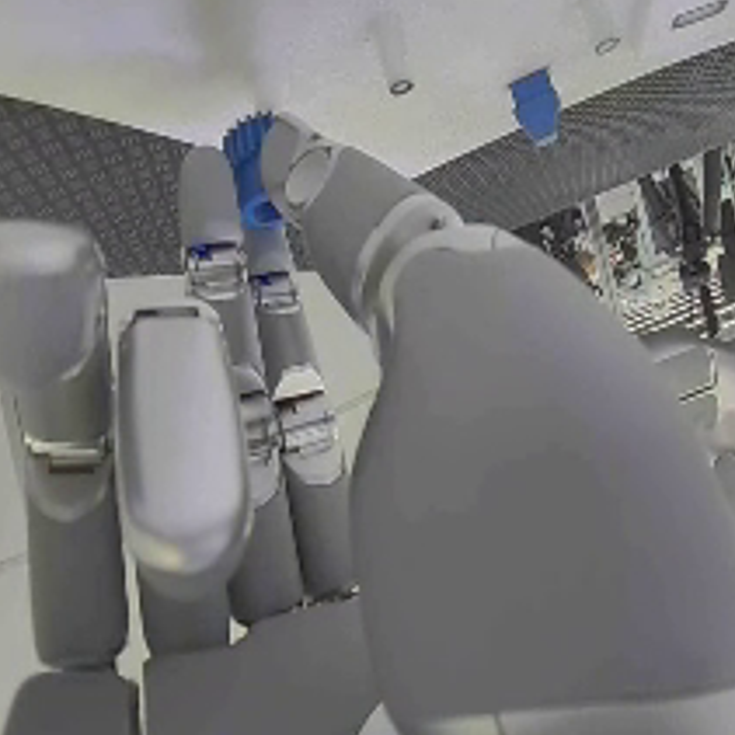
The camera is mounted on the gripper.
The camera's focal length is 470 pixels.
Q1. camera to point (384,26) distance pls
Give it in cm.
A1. ~13.2 cm

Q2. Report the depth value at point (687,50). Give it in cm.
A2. ~18.5 cm

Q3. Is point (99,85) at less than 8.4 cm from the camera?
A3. no

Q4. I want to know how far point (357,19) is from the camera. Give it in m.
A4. ~0.124 m

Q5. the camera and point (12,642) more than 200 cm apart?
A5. no

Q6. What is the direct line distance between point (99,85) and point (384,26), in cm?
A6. ~8.8 cm

